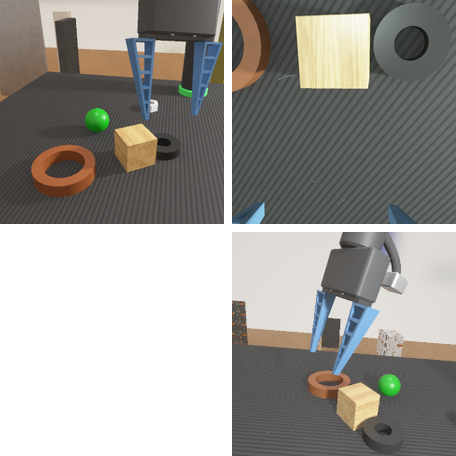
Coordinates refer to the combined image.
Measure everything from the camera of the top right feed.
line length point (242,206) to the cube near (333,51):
27 centimeters
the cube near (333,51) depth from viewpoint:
19 centimeters
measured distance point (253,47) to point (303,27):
8 centimeters
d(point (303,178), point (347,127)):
9 centimeters
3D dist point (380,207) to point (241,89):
23 centimeters
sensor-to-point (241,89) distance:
28 centimeters
